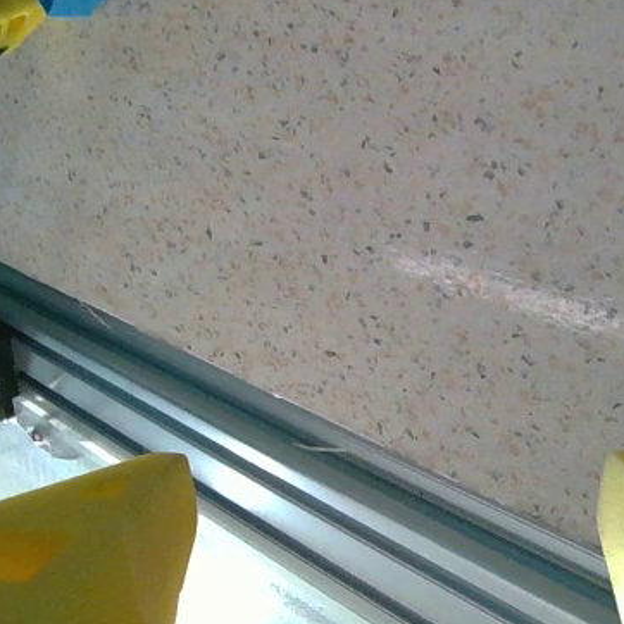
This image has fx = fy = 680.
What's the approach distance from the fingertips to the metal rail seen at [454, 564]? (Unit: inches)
4.0 in ahead.

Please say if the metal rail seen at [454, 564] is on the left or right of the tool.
My answer: right.

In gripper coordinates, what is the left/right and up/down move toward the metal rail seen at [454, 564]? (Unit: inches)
The gripper should go 0.9 in to the right and 5.8 in down.

